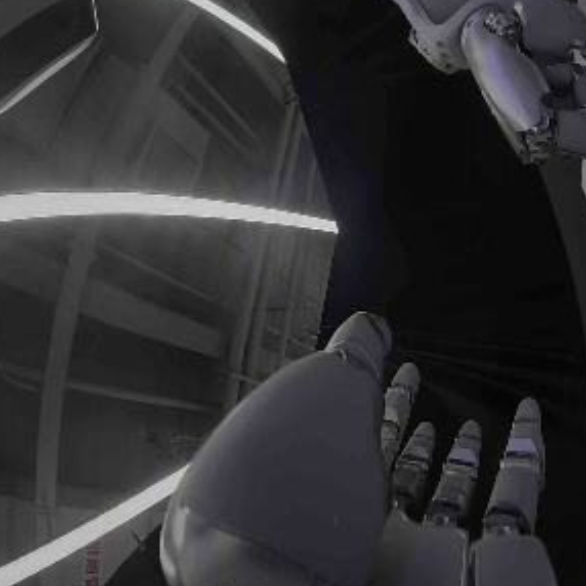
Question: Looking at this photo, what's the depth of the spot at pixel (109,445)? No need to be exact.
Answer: Its depth is about 1.9 m.

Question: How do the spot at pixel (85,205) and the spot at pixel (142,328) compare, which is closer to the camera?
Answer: The nearer one is the spot at pixel (85,205).

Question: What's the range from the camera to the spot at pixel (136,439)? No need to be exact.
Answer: 2.1 m or so.

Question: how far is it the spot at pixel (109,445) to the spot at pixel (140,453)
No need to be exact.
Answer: My estimate is 0.3 m.

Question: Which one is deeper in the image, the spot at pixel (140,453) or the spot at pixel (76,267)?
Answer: The spot at pixel (140,453), I'd say.

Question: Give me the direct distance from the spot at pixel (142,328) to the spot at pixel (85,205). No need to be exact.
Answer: 0.8 m or so.

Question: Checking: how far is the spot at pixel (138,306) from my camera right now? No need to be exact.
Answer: Roughly 1.8 m from the viewpoint.

